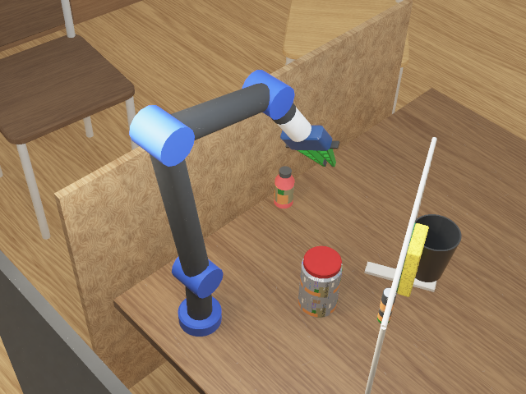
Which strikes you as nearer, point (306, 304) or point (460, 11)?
point (306, 304)

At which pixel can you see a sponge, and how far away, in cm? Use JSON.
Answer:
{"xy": [412, 259], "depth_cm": 124.0}

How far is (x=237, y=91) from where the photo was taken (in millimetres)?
1347

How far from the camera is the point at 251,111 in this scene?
1.35 metres

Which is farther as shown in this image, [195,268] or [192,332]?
[192,332]

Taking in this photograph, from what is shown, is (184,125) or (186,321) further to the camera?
(186,321)

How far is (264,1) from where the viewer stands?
367.5 centimetres

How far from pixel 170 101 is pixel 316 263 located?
1.74 metres

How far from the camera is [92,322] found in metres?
1.85

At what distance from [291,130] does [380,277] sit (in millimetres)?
422

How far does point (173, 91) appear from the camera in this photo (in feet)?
10.34

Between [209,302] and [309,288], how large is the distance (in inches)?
8.24

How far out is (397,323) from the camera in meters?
1.61

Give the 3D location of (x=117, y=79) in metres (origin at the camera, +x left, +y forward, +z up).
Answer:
(0.475, 2.444, 0.386)

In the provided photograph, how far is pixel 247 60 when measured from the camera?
332.2 centimetres

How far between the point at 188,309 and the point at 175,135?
0.53m

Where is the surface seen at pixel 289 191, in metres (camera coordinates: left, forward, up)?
(-0.065, 1.804, 0.013)

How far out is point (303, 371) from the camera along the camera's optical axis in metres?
1.52

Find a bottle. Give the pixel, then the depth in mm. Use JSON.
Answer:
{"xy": [283, 188], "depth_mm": 1791}
